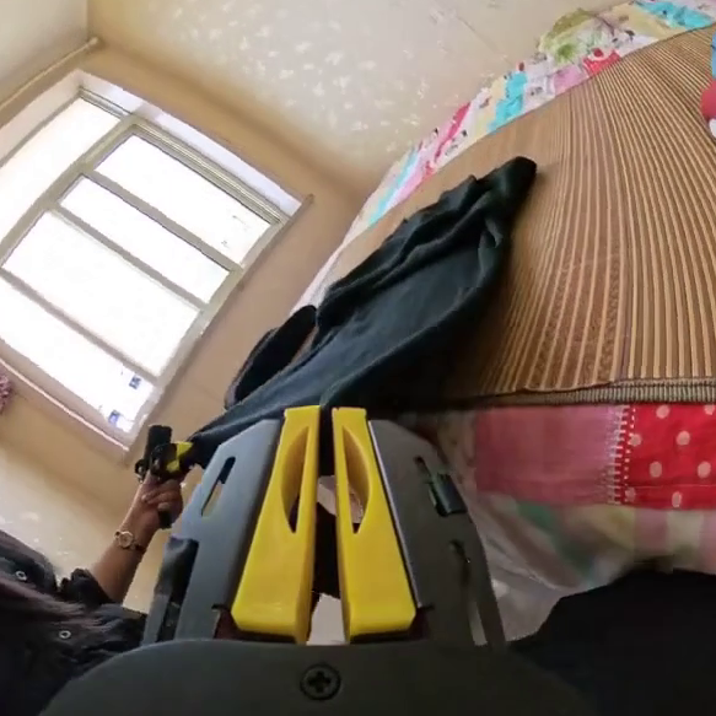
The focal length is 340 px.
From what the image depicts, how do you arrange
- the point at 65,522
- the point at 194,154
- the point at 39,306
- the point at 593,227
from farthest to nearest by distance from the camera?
1. the point at 194,154
2. the point at 39,306
3. the point at 65,522
4. the point at 593,227

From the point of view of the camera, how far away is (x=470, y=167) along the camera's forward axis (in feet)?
2.468

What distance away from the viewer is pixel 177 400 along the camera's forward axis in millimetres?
1545

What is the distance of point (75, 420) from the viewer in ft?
4.145

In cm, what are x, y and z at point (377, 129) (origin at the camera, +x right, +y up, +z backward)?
(13.8, 127.8, -172.4)

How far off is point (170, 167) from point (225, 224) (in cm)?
58.3

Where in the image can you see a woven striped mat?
[688, 247]

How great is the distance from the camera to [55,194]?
147.3 centimetres

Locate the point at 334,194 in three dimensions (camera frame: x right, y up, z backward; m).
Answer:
(-0.132, 1.087, -2.170)

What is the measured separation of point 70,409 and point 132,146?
5.850ft

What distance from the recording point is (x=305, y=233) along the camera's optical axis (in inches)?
79.82

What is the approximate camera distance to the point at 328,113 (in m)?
1.743

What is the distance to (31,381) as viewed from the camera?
124.2cm

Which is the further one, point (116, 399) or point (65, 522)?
point (116, 399)

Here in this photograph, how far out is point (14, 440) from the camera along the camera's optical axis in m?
1.069

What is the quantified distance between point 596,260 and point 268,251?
1851 millimetres

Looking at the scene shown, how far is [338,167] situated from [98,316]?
5.537 ft

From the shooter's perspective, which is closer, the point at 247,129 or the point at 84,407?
the point at 84,407
